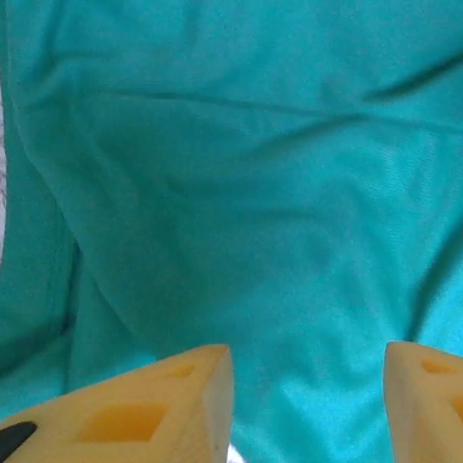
remaining stroke from the fingertips to the teal cloth @ 314,117 (cm): 8.5
planar end effector move to the teal cloth @ 314,117 (cm): 0.2 to the right, then 2.2 up
